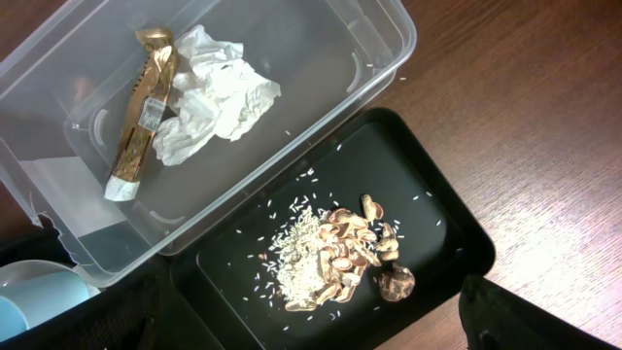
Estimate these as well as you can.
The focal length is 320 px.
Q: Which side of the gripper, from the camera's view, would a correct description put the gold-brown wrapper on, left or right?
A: Left
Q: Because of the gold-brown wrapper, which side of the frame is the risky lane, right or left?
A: Left
